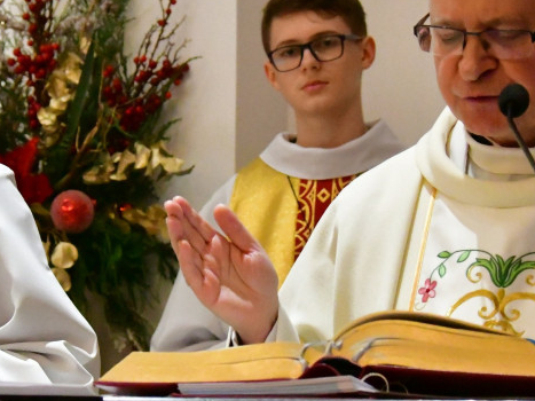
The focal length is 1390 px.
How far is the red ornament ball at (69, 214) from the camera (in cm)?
415.6
